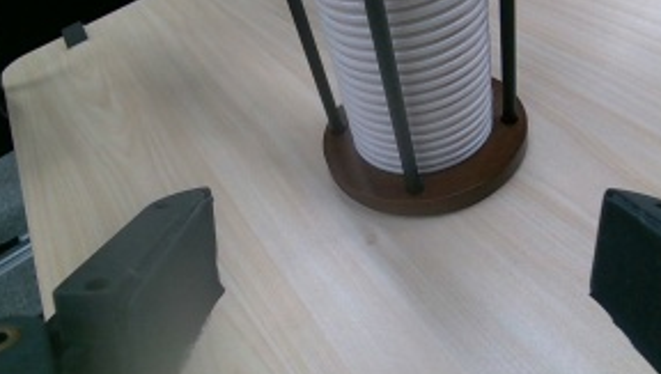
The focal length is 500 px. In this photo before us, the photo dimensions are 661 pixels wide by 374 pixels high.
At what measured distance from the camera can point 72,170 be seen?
33.6 cm

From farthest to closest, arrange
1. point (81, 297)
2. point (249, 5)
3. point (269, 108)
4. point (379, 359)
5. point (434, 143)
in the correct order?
point (249, 5) → point (269, 108) → point (434, 143) → point (379, 359) → point (81, 297)

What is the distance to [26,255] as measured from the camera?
1216 millimetres

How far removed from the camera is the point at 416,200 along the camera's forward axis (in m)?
0.228

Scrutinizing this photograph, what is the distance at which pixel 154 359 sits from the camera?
0.075 metres

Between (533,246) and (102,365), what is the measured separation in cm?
18.5

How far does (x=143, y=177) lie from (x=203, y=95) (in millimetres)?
79

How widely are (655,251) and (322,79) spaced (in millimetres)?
194

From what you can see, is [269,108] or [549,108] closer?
[549,108]

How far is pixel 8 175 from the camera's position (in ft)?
4.743

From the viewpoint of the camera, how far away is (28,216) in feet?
1.031

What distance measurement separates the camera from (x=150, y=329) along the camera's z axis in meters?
0.073

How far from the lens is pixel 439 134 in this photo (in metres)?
0.221

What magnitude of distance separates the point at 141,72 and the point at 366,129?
247mm

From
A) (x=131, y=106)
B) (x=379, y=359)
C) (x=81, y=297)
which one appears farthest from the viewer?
(x=131, y=106)

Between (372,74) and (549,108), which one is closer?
(372,74)

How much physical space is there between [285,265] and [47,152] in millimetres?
223

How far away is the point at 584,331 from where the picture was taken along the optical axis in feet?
0.596

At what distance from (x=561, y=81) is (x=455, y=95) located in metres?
0.102

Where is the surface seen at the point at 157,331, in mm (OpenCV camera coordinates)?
(-25, 21, 75)

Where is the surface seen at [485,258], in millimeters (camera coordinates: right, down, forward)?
(67, 31, 213)

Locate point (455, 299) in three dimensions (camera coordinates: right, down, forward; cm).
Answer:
(5.2, 4.7, 20.4)

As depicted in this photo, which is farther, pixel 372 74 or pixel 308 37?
pixel 308 37
